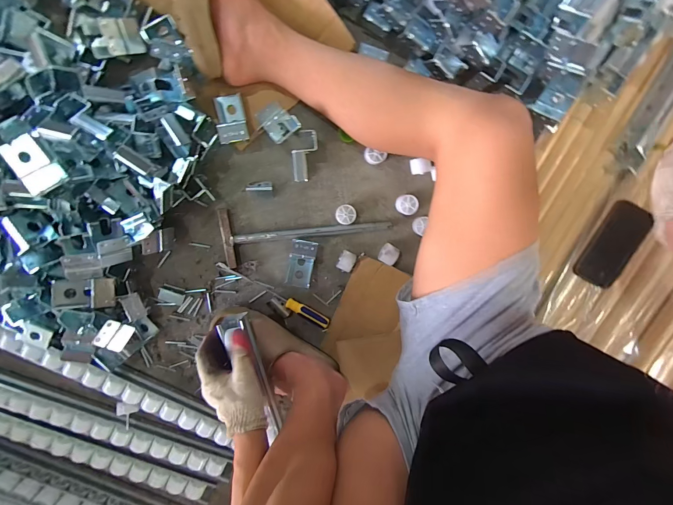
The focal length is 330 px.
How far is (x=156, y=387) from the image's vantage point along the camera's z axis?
623 millimetres

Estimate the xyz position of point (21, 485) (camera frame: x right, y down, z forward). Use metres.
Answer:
(-0.569, 0.421, 0.590)

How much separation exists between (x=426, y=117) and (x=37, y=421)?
863mm

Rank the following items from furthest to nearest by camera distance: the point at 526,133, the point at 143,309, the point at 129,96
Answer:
the point at 143,309
the point at 129,96
the point at 526,133

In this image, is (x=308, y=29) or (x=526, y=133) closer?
(x=526, y=133)

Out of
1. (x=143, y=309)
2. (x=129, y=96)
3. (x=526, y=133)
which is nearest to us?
(x=526, y=133)

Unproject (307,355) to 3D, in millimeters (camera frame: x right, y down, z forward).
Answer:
(-51, 181, 574)

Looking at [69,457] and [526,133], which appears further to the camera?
[69,457]

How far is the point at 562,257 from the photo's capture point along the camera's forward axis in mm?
599

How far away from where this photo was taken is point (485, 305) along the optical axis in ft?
1.477

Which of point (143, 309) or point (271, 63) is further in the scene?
point (143, 309)

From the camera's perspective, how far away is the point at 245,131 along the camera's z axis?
52.8 cm

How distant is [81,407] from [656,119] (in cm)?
109.8

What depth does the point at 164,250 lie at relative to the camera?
583mm

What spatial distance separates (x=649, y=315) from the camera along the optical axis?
55.2cm

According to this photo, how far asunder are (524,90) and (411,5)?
0.690 ft

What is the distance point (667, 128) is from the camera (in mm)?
547

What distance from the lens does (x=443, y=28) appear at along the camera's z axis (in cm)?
44.1

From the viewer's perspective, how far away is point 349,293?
619mm

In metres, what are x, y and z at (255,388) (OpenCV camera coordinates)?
(-0.114, 0.192, 0.460)

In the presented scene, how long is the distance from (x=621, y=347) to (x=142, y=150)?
0.846 m

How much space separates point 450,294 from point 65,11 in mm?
718

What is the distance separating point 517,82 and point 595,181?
0.802ft
